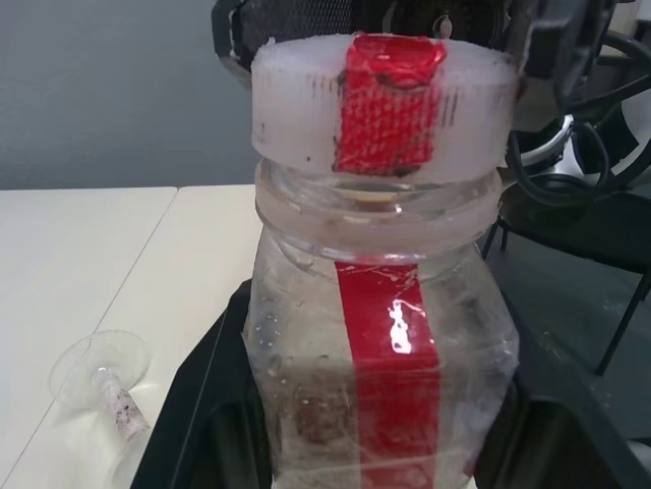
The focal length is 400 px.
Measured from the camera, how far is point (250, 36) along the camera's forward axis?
0.07m

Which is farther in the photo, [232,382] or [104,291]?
[104,291]

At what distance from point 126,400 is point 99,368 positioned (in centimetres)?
5.1

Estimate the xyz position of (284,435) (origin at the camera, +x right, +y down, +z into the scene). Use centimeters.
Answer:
(-0.6, 2.9, 6.2)

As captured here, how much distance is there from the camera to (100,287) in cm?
43.0

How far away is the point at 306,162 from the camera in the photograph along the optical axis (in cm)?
5.8

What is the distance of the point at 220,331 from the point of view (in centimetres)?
6.9

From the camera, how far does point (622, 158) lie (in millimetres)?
252

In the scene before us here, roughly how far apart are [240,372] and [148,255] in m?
0.46

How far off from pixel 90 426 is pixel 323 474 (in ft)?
1.00

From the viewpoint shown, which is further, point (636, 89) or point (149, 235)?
point (149, 235)

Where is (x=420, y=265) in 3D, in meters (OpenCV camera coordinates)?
(0.014, 0.003, 0.060)

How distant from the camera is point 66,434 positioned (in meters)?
0.29

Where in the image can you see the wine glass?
(107,387)

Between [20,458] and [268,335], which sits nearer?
[268,335]

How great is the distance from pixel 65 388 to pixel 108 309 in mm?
98

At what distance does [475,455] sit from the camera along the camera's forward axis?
0.07m

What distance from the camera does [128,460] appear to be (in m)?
0.28
